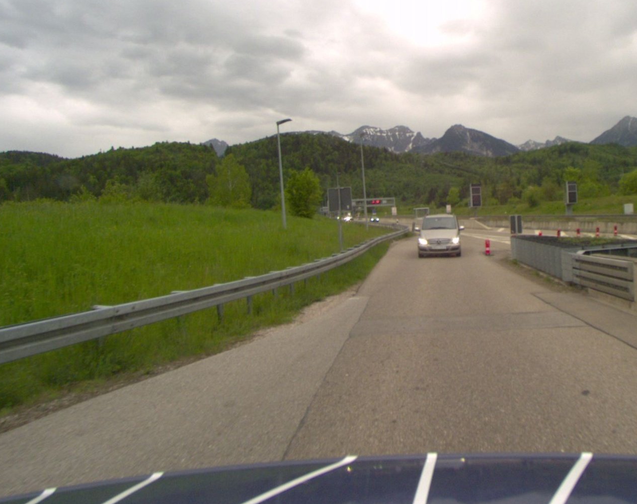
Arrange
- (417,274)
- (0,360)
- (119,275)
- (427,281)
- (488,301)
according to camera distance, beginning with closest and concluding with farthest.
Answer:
(0,360)
(488,301)
(119,275)
(427,281)
(417,274)

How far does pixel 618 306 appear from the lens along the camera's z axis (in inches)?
280

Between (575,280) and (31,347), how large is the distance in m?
9.15

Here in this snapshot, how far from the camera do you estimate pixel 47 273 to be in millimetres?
9665

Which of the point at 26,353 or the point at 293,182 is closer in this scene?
the point at 26,353

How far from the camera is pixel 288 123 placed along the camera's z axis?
24.8m

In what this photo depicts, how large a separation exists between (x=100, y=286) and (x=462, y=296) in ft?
22.4

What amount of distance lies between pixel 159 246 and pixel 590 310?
10220mm

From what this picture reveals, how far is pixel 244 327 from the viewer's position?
8.50 m

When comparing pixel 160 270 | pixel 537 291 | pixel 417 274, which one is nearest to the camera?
pixel 537 291

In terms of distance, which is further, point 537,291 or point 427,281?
point 427,281

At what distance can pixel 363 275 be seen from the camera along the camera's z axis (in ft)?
48.0

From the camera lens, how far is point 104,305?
28.1ft

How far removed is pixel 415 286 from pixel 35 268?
7691 millimetres

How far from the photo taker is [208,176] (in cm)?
6208

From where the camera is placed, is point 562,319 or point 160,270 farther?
point 160,270

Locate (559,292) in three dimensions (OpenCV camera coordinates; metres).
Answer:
(5.45, 0.95, 9.45)

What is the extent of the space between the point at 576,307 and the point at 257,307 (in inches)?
238

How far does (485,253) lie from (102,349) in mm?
16439

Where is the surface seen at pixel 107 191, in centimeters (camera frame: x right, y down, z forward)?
(-1439, -449, 3783)

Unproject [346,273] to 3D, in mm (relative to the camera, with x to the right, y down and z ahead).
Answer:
(1010, 636, 14063)

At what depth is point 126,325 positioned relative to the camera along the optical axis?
596cm

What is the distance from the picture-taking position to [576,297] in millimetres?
8734
